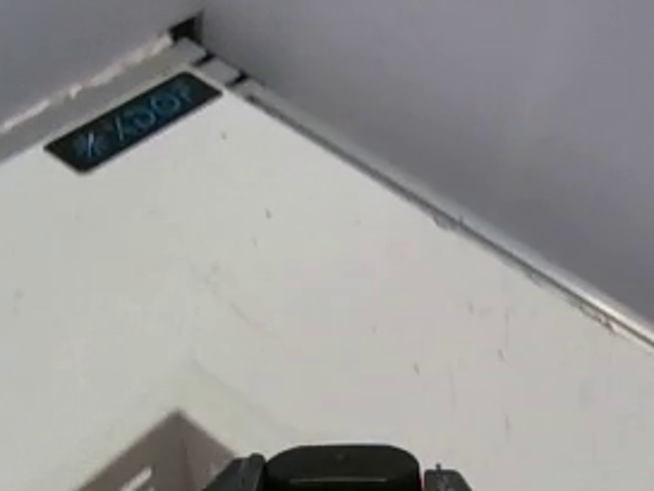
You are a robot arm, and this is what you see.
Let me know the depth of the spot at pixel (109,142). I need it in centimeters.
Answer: about 54.6cm
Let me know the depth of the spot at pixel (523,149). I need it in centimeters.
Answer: about 53.9cm
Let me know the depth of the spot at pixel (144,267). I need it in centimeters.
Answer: about 47.8cm
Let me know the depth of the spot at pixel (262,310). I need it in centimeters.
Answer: about 46.5cm
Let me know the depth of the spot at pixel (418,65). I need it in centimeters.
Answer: about 56.2cm
